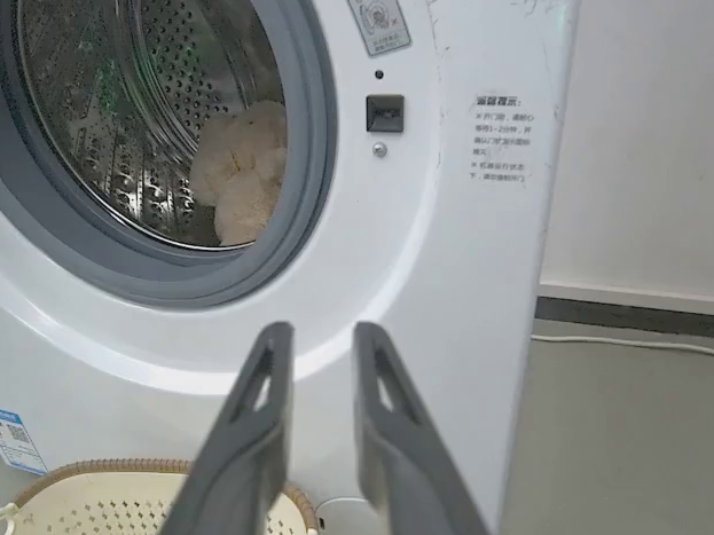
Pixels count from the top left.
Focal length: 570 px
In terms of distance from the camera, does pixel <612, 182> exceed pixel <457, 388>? yes
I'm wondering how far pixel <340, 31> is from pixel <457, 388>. 24.5 cm
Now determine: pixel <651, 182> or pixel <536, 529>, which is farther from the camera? pixel <651, 182>
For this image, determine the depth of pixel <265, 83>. 74.5 cm
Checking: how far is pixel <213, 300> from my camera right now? 45.6 cm
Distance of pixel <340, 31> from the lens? 32.8 cm
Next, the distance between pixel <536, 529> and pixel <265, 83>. 63.7 cm
